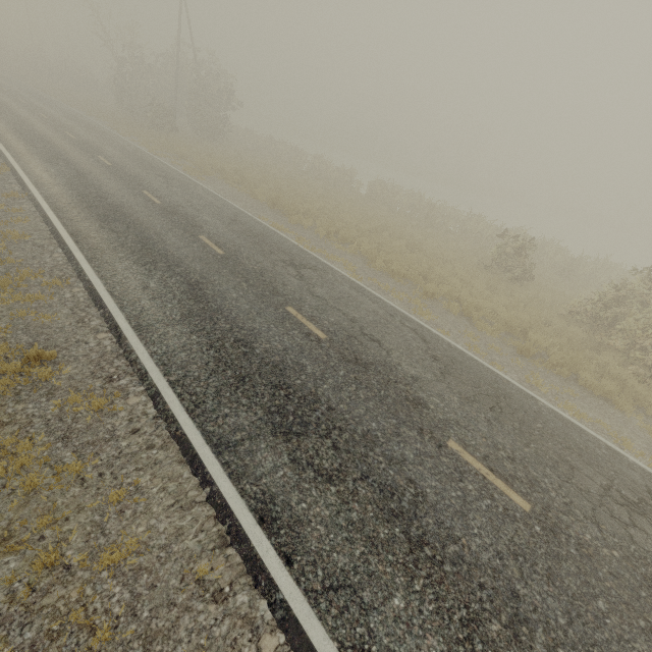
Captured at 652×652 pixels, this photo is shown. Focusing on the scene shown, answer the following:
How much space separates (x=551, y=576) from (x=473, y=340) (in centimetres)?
658

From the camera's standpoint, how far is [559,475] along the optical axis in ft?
19.6

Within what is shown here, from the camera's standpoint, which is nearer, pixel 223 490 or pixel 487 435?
pixel 223 490

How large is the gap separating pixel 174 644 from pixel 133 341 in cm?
487

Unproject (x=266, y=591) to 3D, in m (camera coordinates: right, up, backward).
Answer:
(-0.68, -3.04, -3.73)

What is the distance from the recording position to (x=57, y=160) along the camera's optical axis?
14836mm

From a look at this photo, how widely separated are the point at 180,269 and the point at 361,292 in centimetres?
547

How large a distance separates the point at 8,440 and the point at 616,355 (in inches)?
601

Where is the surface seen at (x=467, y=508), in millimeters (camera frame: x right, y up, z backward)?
(2149, -2785, -4965)

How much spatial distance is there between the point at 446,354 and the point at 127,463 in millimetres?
7400

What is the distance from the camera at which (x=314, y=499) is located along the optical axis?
4.60 meters

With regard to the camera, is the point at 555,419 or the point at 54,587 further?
the point at 555,419

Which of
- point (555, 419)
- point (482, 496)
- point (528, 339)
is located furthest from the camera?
point (528, 339)

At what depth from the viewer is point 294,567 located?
390cm

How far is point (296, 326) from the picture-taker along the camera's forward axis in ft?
26.3

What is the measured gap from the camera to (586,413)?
8188 millimetres

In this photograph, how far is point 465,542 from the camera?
4.54 meters

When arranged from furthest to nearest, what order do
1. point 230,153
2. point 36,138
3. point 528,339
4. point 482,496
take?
point 230,153, point 36,138, point 528,339, point 482,496

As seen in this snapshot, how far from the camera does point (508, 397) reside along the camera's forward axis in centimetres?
772

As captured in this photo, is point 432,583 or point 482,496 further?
point 482,496

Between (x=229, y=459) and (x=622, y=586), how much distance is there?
578 cm

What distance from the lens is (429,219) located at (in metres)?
22.3
